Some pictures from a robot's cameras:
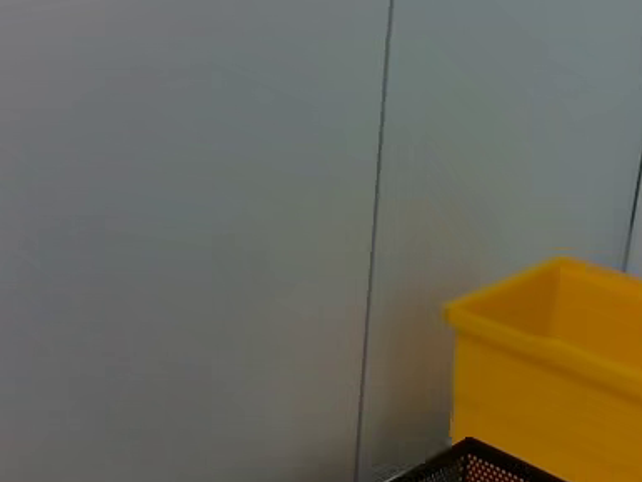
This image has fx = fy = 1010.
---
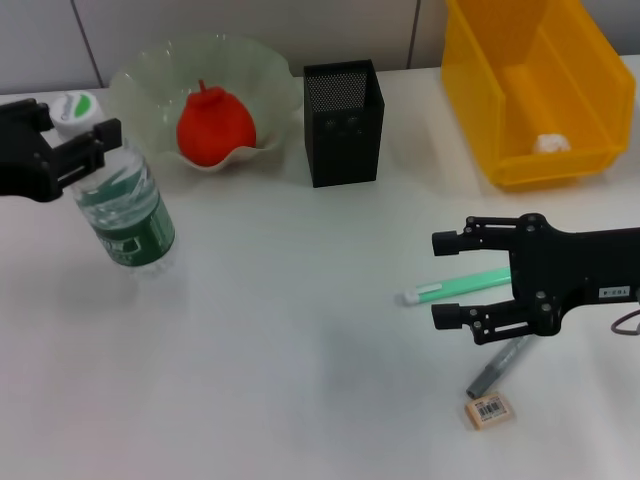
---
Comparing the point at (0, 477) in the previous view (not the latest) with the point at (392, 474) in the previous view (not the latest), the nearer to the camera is the point at (0, 477) in the previous view (not the latest).
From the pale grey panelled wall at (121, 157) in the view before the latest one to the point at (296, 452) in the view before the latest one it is 25 centimetres.
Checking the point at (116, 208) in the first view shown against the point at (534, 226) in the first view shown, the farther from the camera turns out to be the point at (534, 226) in the first view shown.
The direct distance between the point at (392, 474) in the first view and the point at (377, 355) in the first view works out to 10 centimetres.
